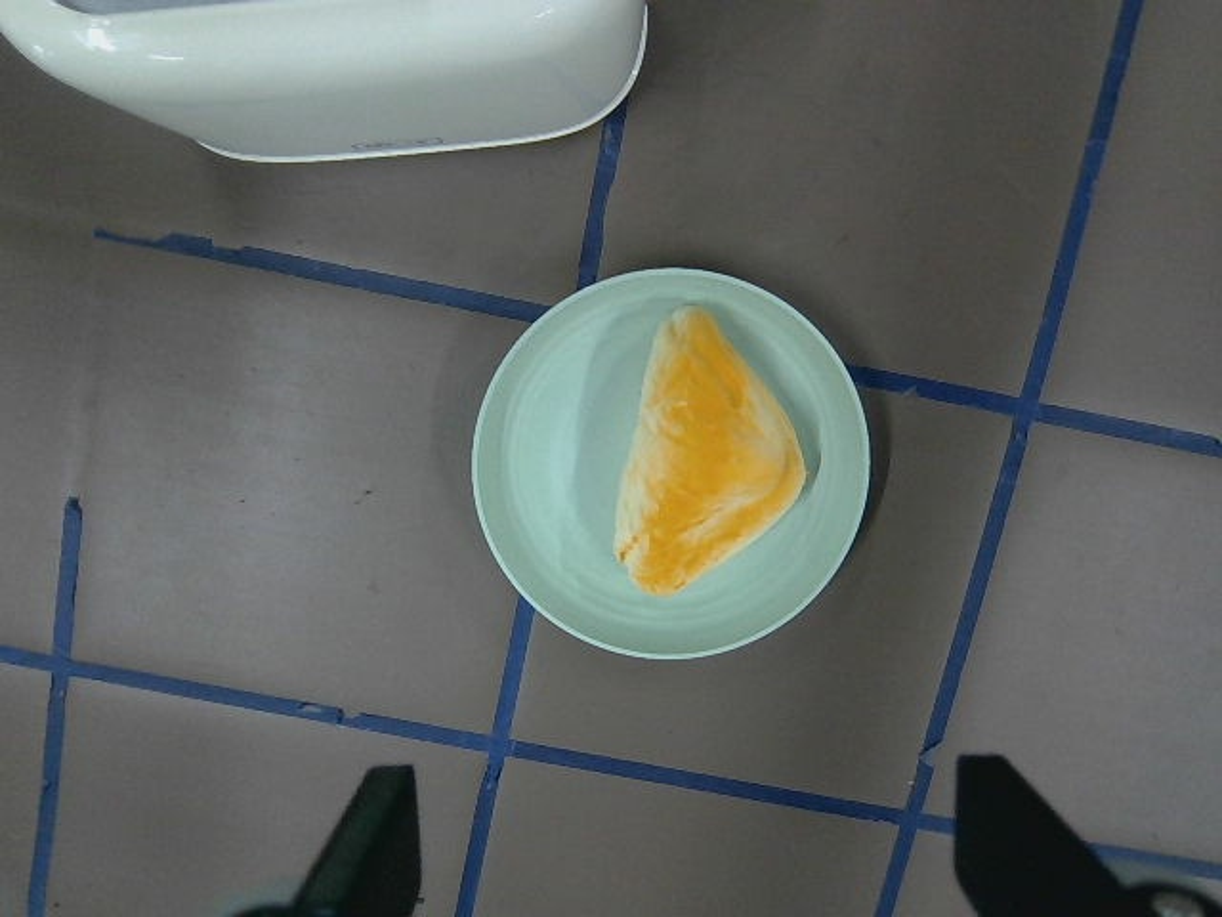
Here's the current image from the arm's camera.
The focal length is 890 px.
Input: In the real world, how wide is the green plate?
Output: 200 mm.
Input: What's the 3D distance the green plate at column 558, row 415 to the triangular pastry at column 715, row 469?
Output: 89 mm.
